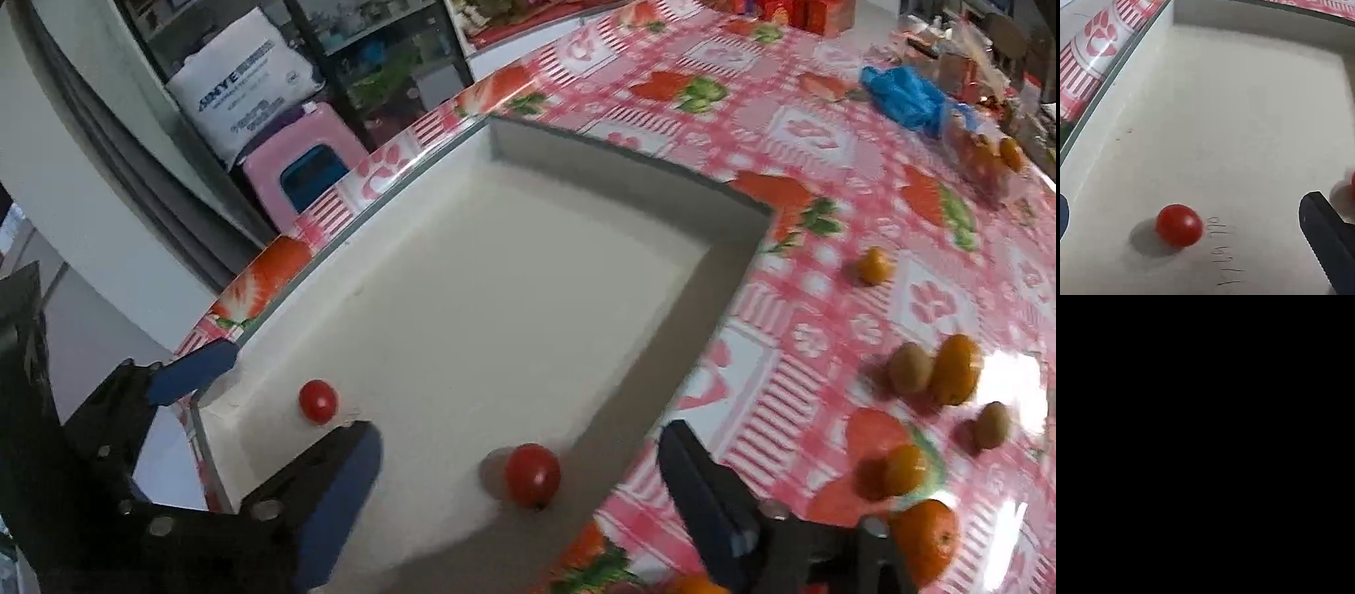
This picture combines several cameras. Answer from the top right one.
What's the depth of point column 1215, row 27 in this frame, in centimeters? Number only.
26.8
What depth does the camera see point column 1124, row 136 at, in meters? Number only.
0.185
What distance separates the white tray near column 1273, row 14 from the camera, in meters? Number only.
0.249
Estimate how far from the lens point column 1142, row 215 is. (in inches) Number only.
6.0
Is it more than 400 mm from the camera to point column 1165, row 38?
no
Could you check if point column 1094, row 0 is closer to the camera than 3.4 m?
yes
